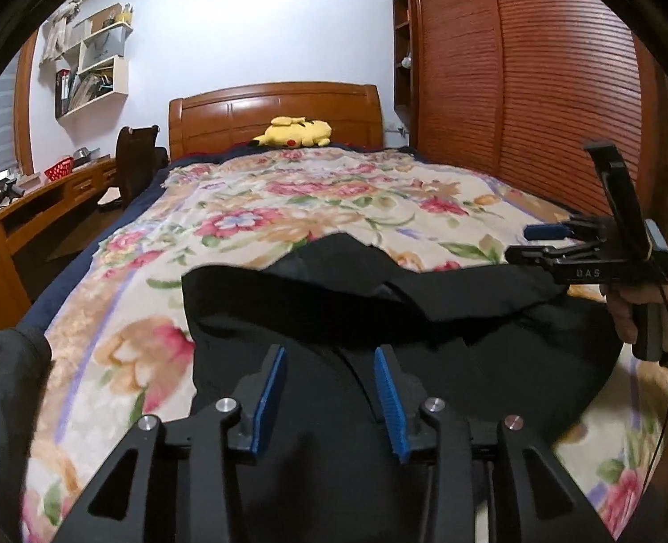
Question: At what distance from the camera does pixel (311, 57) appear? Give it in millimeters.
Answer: Close to 1490 mm.

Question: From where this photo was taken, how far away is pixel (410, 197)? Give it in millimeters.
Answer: 757 mm.

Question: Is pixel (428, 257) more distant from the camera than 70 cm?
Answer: no

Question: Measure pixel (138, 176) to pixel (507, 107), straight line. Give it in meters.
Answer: Somewhere around 1.690 m.

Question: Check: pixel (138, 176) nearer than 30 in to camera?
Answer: no

